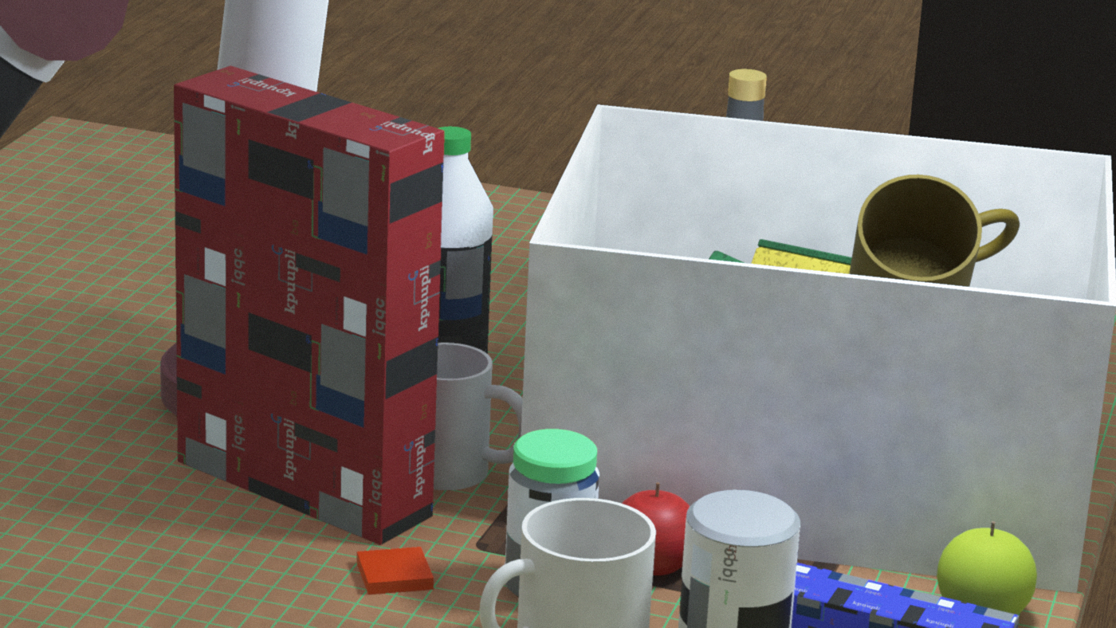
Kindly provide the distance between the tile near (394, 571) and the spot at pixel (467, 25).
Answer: 13.5 ft
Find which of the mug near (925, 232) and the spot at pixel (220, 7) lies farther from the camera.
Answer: the spot at pixel (220, 7)
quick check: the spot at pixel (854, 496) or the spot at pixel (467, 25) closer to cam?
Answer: the spot at pixel (854, 496)
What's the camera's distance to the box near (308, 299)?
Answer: 6.3 ft
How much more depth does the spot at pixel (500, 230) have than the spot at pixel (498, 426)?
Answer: 1.2 ft
